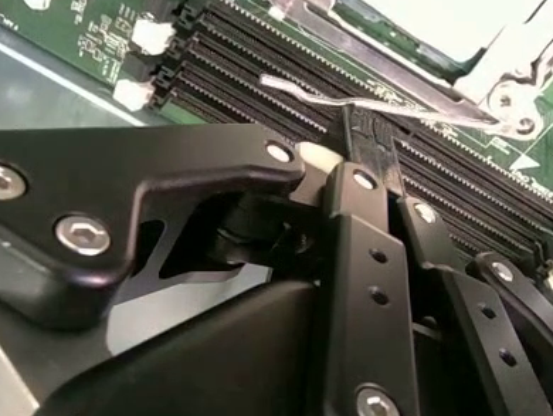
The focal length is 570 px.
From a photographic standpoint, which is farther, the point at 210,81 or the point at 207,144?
the point at 210,81

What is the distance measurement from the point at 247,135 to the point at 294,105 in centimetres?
6.5

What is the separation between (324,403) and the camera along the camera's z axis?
65 millimetres

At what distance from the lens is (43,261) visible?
0.228 feet

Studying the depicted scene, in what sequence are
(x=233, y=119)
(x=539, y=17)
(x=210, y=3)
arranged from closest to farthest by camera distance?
(x=539, y=17) < (x=210, y=3) < (x=233, y=119)

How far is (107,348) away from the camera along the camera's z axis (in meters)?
0.076

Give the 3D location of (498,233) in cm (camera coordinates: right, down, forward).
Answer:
(7.8, 0.9, 19.2)

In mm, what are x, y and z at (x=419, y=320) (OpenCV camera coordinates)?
(27, 22, 106)

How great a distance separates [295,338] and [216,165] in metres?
0.037

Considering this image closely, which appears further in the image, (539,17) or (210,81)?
(210,81)

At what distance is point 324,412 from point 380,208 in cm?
6.3

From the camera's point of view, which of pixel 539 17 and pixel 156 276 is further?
pixel 539 17

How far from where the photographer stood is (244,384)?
71mm

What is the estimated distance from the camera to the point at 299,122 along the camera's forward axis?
18.4 centimetres

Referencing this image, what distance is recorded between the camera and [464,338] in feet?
0.298

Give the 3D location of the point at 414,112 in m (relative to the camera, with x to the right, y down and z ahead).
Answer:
(0.043, -0.029, 0.173)

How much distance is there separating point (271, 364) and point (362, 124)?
0.096 metres

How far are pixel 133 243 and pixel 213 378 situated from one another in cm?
2.2

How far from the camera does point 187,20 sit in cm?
16.1

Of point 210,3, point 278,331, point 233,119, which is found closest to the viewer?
point 278,331

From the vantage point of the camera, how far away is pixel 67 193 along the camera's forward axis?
8.1 centimetres

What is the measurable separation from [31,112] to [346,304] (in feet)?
0.436

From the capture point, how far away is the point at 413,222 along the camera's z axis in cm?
12.4
